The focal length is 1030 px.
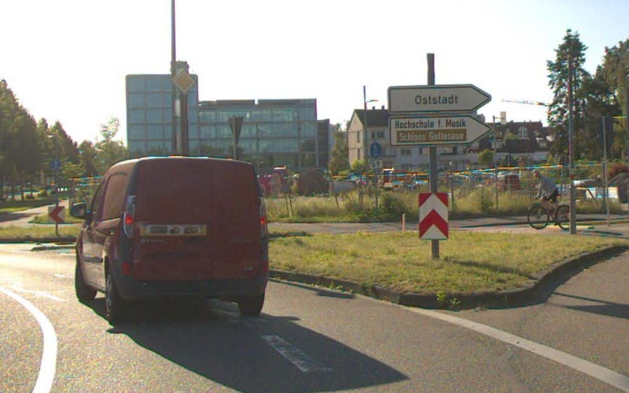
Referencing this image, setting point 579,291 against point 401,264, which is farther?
point 401,264

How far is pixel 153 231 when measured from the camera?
36.0 ft

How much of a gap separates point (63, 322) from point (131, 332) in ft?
4.45

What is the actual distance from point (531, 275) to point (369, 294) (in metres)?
2.27

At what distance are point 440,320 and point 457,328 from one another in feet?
1.91

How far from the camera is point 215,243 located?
1116 cm

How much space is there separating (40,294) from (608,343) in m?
8.28

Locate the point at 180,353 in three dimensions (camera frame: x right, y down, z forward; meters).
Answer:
(-1.16, 1.32, 9.28)

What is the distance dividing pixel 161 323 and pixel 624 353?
5065 millimetres

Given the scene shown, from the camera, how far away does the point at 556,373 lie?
7819 mm

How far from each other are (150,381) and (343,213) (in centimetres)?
3102

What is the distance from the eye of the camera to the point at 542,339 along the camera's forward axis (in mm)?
9491

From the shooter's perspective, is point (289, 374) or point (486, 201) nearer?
point (289, 374)

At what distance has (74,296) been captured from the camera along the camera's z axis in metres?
14.5

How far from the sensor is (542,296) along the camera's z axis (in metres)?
12.9

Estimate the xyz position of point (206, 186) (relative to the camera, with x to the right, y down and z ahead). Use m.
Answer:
(-1.14, -0.10, 11.15)

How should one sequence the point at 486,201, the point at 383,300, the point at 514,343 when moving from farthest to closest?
the point at 486,201 → the point at 383,300 → the point at 514,343

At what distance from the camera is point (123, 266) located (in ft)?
36.8

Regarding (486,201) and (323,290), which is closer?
(323,290)

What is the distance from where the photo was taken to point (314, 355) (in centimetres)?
895

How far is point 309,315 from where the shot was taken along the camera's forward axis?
38.1ft

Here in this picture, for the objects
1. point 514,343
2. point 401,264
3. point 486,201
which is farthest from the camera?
point 486,201

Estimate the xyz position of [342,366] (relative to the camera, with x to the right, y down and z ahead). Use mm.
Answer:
(230, 1320, 8400)
